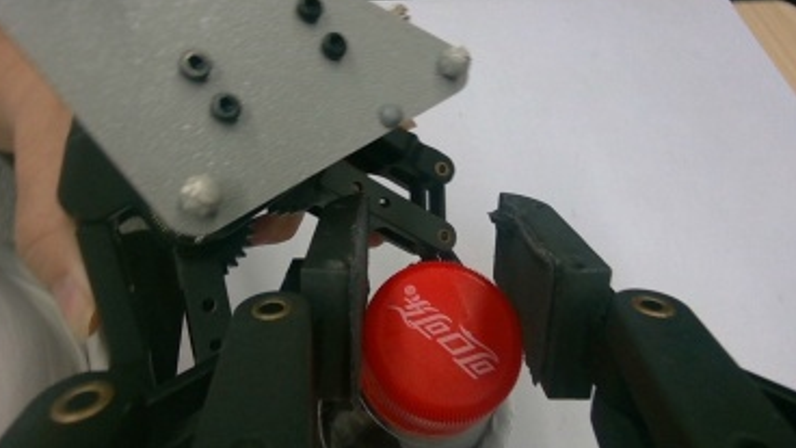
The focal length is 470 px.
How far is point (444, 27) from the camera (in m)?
0.429
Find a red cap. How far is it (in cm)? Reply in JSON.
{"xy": [440, 325], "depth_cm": 8.2}
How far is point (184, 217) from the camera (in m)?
0.055
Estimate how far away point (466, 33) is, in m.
0.425
